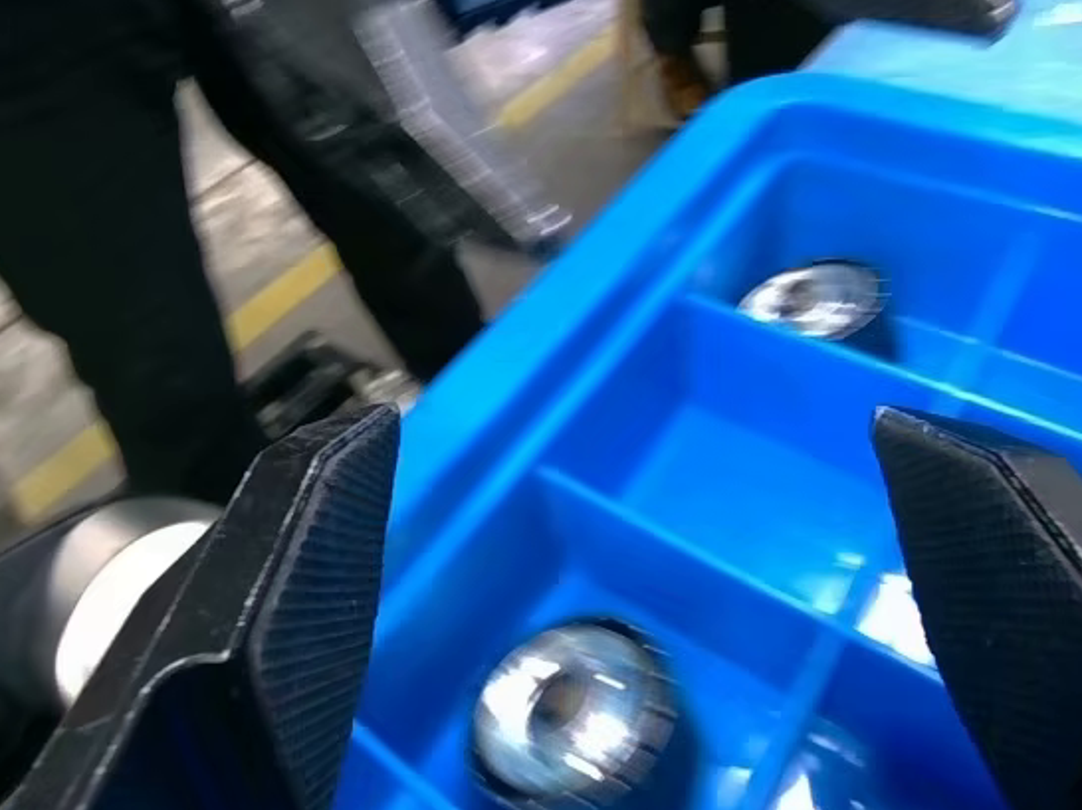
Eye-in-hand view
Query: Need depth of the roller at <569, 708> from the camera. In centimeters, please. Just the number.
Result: 12.7
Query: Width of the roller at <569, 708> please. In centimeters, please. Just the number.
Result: 3.3
